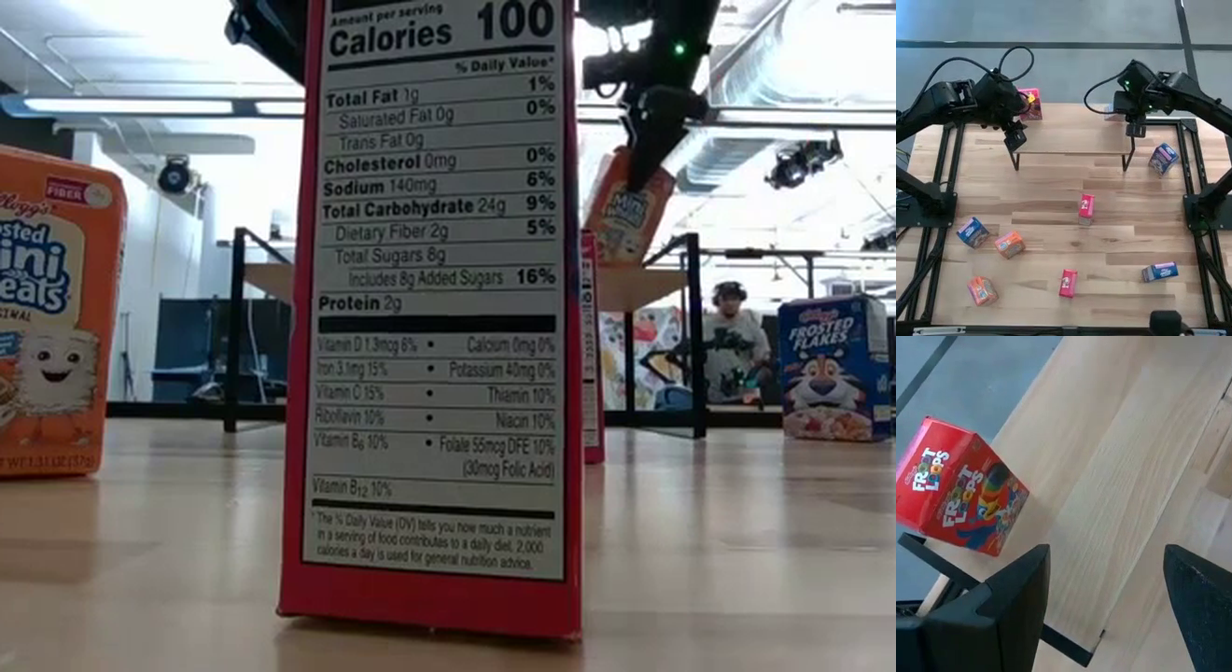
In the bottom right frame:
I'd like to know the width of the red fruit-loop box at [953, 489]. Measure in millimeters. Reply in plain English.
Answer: A gripper closing on the red fruit-loop box at [953, 489] needs an opening of about 72 millimeters.
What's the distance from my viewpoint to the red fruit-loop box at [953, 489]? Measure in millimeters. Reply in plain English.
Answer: The camera is separated from the red fruit-loop box at [953, 489] by 195 millimeters.
